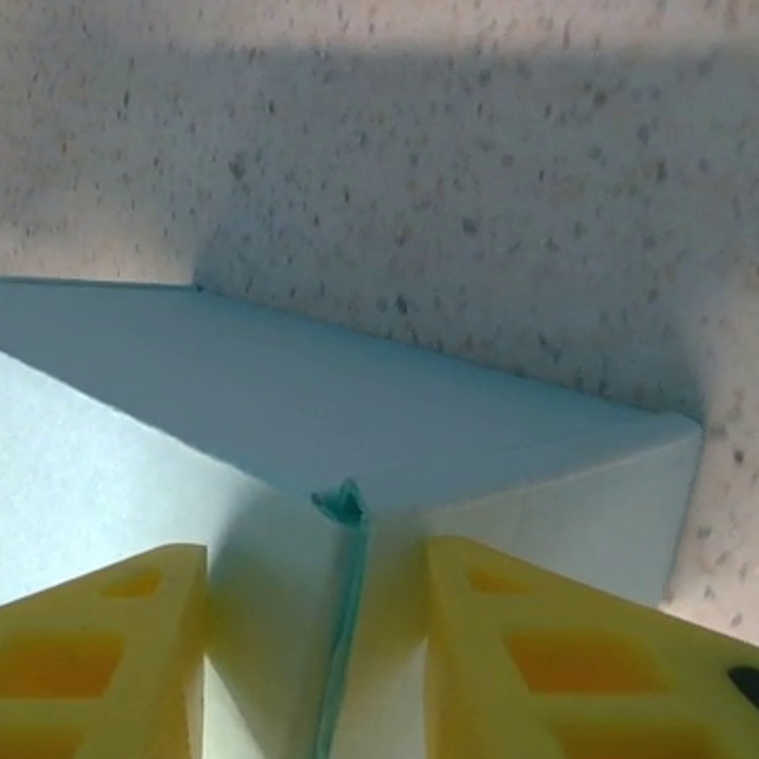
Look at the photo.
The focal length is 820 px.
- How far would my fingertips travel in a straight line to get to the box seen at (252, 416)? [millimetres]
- around 29 millimetres
